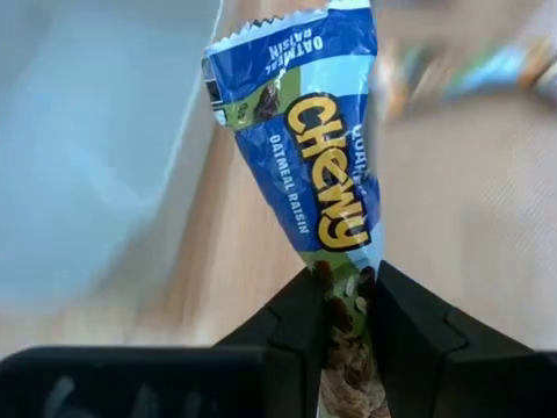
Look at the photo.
<question>For this image, determine the depth of the spot at <284, 317>. Round it. Answer in a sentence.</question>
<answer>The spot at <284, 317> has a depth from the camera of 7 cm.</answer>
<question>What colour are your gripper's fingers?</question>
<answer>Black</answer>
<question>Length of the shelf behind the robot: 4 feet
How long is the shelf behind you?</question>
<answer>4 feet</answer>
<question>Estimate the true distance between the spot at <284, 317> and the blue Chewy granola bar located at <306, 151>. Round it. Answer in a sentence.</question>
<answer>The distance separating the spot at <284, 317> and the blue Chewy granola bar located at <306, 151> is roughly 3 cm.</answer>
<question>The blue Chewy granola bar located at <306, 151> — depth? Round it. Answer in a sentence.</question>
<answer>Seen from the camera, the blue Chewy granola bar located at <306, 151> lies at a depth of 8 cm.</answer>
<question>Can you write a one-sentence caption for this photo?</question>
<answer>A robot gripper holds an oatmeal raisin granola bar above a table, beside a pale plastic tub.</answer>
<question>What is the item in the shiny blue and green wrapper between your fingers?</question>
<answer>A Chewy granola bar</answer>
<question>What is the distance between the spot at <392, 307> and the spot at <124, 139>, measured point to point? Round it. Answer in a sentence.</question>
<answer>distance from the spot at <392, 307> to the spot at <124, 139> is roughly 20 cm</answer>
